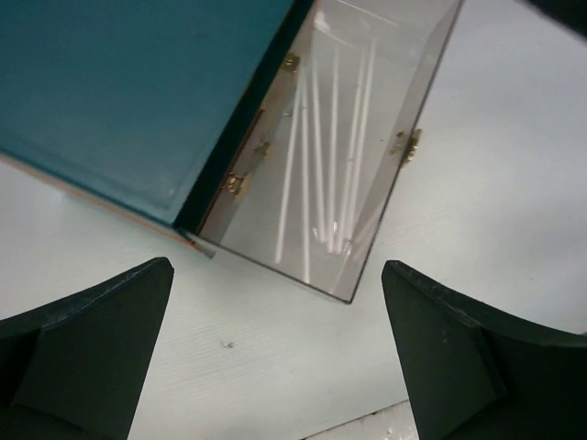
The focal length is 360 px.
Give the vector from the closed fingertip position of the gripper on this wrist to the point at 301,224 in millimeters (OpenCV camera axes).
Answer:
(21, -20, 352)

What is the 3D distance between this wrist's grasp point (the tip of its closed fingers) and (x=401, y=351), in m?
0.06

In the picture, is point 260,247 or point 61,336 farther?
point 260,247

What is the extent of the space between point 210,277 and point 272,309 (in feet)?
0.31

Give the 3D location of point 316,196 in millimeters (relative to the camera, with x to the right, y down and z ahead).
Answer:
(38, -42, 511)

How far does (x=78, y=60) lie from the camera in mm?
278

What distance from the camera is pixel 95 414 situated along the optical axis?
9.3 centimetres

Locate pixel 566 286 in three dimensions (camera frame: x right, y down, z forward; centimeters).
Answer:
(39.8, 8.7, 51.0)

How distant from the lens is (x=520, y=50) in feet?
1.92

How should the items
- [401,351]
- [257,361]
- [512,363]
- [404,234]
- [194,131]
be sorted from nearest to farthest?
1. [512,363]
2. [401,351]
3. [194,131]
4. [257,361]
5. [404,234]

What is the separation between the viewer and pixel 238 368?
459 mm

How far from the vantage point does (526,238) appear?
52.1 cm

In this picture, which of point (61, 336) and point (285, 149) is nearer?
point (61, 336)

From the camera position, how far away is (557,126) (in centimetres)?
56.1

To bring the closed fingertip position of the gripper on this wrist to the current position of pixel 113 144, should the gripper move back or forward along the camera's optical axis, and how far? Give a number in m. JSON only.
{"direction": "forward", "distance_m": 0.115}

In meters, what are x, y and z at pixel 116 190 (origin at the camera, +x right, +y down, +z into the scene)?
(-0.125, -0.026, 0.257)

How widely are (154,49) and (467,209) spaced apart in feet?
1.49

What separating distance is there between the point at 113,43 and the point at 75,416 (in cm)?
29.0

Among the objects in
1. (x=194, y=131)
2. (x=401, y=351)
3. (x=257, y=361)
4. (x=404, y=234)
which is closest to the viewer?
(x=401, y=351)

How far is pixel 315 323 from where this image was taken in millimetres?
476

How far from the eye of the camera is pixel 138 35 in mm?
286

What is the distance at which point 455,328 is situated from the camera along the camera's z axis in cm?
8.6

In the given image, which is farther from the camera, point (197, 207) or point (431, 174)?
point (431, 174)

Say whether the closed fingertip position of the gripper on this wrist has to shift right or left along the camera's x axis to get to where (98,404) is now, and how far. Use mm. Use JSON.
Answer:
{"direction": "left", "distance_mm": 45}

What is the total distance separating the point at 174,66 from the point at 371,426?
0.46 meters

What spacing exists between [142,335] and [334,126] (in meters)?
0.47

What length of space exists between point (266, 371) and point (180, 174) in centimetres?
30.4
